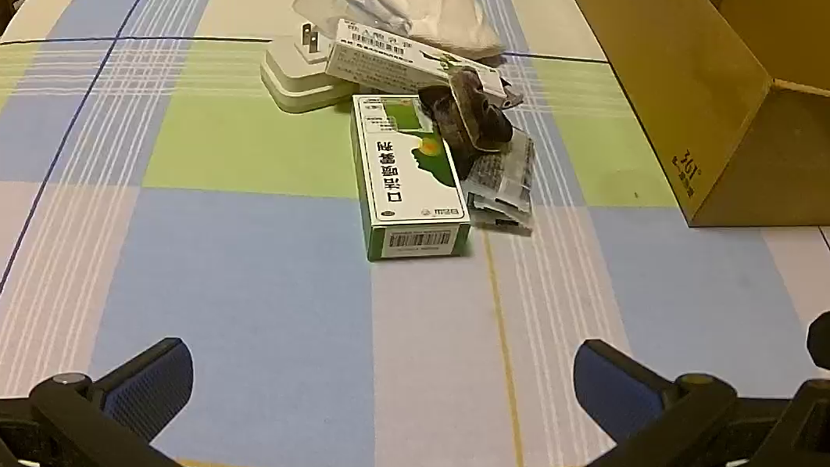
1. Which image half, left or right, should the arm drop a lid in so it shares a side with the open cardboard box at pixel (744, 74)?
right
2. If the dark scrunchie and the white plug adapter were accidentally swapped, on which side of the dark scrunchie would the white plug adapter then be, right or left?
right
3. If we cropped this photo down to only its right half, would the open cardboard box at pixel (744, 74) still be in it?
yes
4. To drag the white plug adapter away from the dark scrunchie, should I pull it leftward in the picture?
yes
